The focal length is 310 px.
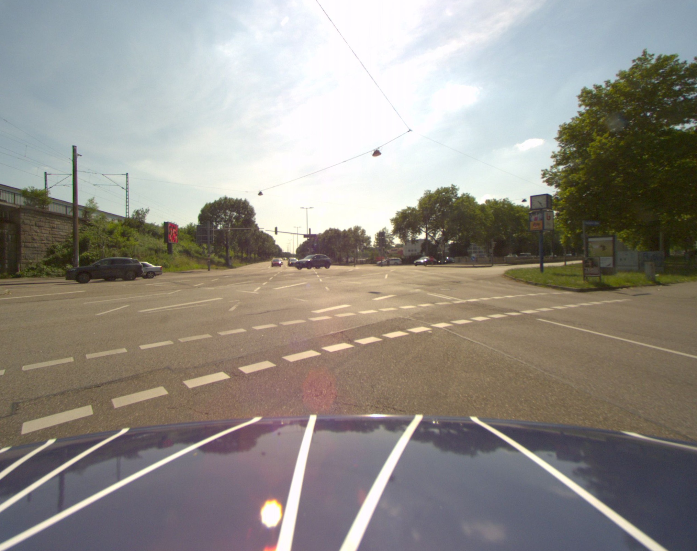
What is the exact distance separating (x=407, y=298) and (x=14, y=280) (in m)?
30.9

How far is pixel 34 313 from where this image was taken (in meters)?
8.48

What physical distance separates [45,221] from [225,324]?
32789 millimetres

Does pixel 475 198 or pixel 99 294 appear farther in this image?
pixel 475 198

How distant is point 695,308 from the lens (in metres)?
10.6

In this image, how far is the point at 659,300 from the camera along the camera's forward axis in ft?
39.6

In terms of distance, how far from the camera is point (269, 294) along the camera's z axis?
12.8 metres

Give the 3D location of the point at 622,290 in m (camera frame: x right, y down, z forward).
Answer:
(11.43, 0.58, 14.75)

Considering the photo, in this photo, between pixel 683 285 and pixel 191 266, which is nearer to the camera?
pixel 683 285

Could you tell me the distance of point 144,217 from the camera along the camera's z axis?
43.8m

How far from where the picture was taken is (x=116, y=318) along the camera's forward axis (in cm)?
786

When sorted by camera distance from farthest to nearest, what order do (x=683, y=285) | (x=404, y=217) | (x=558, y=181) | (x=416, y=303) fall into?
1. (x=404, y=217)
2. (x=558, y=181)
3. (x=683, y=285)
4. (x=416, y=303)

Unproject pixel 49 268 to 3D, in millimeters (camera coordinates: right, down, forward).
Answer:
(-27450, -601, 25655)

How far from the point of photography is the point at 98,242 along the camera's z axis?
30003mm

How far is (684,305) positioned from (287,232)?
138 ft

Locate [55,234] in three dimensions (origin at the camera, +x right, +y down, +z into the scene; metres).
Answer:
(-29.15, -4.02, 27.68)

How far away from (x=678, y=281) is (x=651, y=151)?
1542 centimetres

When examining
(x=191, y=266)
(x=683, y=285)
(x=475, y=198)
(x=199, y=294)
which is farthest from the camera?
(x=475, y=198)

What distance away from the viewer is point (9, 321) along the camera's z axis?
7.42m

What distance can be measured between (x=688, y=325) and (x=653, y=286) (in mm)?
9243

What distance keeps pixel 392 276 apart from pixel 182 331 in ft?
52.9

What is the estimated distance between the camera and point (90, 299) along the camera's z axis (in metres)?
11.4

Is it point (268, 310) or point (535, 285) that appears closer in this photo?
point (268, 310)
